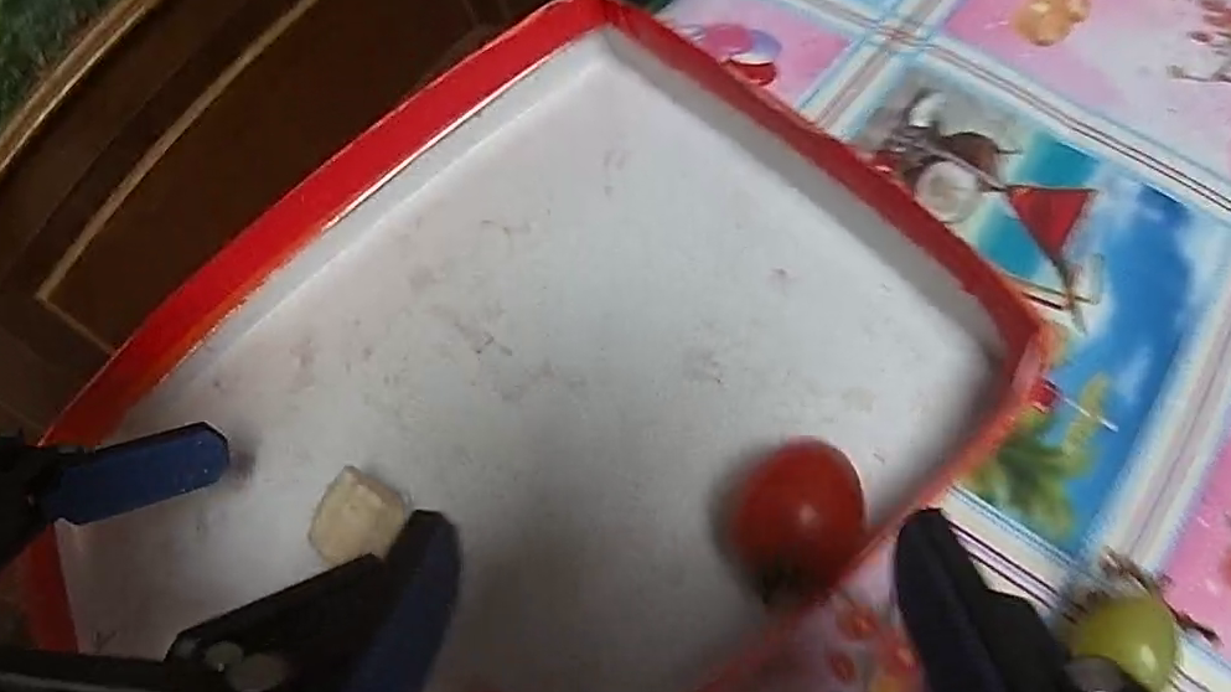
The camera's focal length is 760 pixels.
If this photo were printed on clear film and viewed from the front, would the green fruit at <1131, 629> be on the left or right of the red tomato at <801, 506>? Right.
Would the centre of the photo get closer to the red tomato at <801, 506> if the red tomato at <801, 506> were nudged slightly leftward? Yes.
